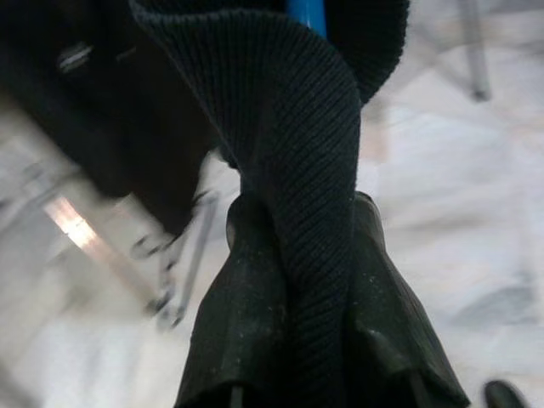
Question: So is the spot at <316, 299> further from the camera than 7.8 centimeters, would you say?
Answer: No.

Question: Am I right that the spot at <485, 258> is closer to the camera than the spot at <432, 127>, or not?
Answer: Yes.

Question: how far between the spot at <523, 370> and the spot at <220, 113>
Use centimetres.
Answer: 82.1 centimeters.

